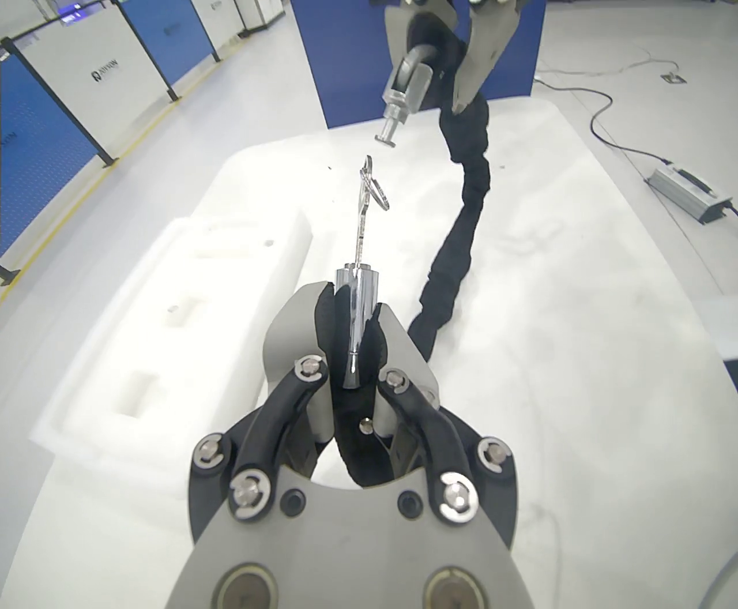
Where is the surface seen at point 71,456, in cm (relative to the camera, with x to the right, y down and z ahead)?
(-24.3, 12.6, 21.7)

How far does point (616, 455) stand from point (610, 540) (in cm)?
5.1

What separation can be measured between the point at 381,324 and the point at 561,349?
0.615 feet

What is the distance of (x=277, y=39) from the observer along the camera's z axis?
3.862m

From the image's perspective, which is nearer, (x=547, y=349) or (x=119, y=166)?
(x=547, y=349)

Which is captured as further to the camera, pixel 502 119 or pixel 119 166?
pixel 119 166

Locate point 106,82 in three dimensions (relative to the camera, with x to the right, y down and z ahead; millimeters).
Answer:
(-2515, -2315, 2515)

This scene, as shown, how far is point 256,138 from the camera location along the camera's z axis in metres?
2.035

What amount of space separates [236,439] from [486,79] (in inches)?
25.81

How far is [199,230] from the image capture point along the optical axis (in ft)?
1.248

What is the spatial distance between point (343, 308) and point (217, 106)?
11.899 ft

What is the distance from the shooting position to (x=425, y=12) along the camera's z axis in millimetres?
129

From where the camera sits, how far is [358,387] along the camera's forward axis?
11.3 cm

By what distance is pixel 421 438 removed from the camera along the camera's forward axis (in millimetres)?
73

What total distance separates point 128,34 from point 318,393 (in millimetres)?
4687

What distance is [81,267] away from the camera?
168.9 centimetres

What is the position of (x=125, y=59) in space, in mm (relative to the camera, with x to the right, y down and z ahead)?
(-2467, -2724, 2672)

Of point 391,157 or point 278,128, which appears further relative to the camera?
point 278,128

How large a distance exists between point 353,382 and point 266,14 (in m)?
6.934

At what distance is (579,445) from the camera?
0.177 meters

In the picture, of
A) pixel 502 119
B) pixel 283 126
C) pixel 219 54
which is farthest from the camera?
pixel 219 54

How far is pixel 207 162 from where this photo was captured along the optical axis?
203.1cm

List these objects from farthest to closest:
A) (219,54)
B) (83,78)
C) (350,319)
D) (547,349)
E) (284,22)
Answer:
(284,22), (219,54), (83,78), (547,349), (350,319)
